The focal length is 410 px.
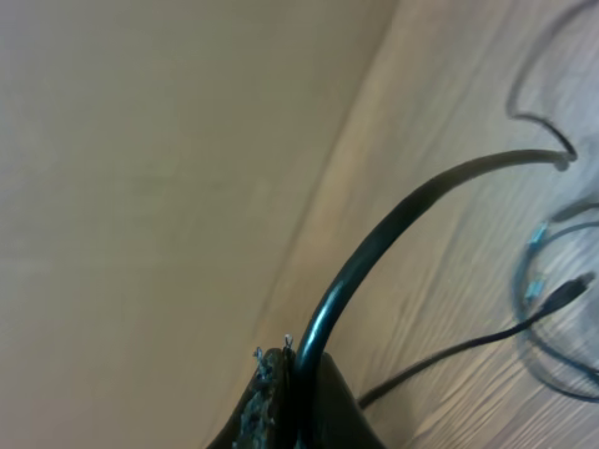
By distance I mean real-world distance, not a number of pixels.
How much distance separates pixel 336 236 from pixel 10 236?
1.493ft

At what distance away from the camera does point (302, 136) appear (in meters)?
0.64

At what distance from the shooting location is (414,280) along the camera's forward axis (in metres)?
0.57

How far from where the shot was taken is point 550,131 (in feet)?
1.43

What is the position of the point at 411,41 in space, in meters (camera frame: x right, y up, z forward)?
(0.158, 0.259, 0.566)

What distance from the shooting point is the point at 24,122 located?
0.43m

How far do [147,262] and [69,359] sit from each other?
21.1cm

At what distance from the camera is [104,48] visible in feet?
1.40

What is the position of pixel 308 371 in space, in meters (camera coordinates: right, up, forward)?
(0.002, -0.029, 0.081)

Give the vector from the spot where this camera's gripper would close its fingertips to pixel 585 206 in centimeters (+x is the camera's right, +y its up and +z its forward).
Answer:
(29.9, 5.3, 32.0)

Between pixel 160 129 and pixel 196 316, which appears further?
pixel 196 316

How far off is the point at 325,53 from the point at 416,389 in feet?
1.64

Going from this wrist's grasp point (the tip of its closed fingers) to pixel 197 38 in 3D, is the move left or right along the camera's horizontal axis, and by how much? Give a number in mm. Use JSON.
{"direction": "left", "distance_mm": 121}

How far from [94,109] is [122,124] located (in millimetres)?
35

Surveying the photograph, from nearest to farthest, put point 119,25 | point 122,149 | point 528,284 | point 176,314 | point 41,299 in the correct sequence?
point 119,25
point 528,284
point 122,149
point 41,299
point 176,314

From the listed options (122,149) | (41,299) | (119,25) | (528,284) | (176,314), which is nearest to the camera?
(119,25)

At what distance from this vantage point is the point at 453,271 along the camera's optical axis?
52.9 centimetres

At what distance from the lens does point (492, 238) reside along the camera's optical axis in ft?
1.60

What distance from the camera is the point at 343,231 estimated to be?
0.68 metres

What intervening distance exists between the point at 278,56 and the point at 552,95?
1.095 feet

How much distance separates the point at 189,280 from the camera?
0.69 meters

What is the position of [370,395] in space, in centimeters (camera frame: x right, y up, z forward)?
(11.3, -27.3, 64.2)

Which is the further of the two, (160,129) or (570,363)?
(160,129)

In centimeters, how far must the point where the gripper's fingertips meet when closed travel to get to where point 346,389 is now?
2.3

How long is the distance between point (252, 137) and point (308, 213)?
200mm

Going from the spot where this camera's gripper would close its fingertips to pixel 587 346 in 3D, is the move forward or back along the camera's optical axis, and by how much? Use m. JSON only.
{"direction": "forward", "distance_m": 0.323}

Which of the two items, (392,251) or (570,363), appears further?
(392,251)
